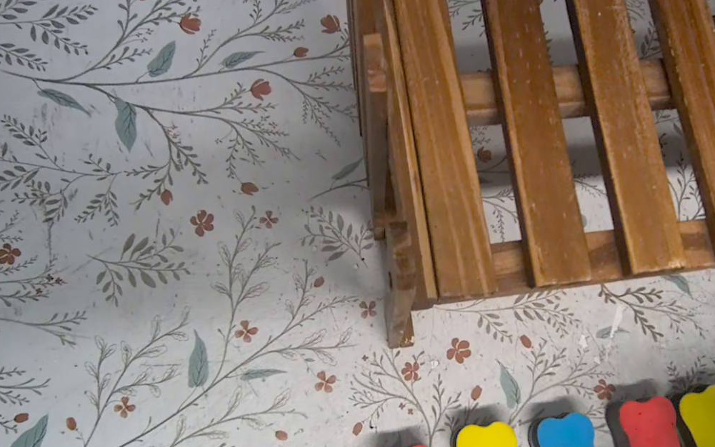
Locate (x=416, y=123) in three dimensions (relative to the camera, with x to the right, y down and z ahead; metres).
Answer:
(0.025, -0.036, 0.199)

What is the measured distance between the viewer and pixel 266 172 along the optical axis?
1.189ft

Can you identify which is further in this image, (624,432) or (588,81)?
(624,432)

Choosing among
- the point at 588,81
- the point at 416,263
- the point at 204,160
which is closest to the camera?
the point at 416,263

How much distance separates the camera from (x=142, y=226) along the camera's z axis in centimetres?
35.1

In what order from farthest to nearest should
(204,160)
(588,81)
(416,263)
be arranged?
(204,160) → (588,81) → (416,263)

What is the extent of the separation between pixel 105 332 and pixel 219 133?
15.1 centimetres

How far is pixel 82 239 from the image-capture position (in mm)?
350

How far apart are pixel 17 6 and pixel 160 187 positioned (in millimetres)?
177

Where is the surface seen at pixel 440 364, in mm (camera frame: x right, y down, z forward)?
(57, 90, 313)

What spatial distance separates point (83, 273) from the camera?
34.1 cm

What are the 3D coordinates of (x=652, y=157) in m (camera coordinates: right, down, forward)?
(0.122, -0.025, 0.194)

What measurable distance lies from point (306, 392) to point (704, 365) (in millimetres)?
277

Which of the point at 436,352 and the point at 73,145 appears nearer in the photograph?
the point at 436,352

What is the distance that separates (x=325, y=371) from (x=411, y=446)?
0.073m

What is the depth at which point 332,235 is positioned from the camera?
346 mm

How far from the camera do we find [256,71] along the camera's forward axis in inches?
15.39

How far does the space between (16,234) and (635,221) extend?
14.95 inches

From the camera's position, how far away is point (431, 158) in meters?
0.194

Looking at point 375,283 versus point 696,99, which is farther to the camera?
point 375,283

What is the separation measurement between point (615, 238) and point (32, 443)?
352 millimetres

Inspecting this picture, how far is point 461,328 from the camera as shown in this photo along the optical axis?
0.320 metres

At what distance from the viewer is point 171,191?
0.360 m
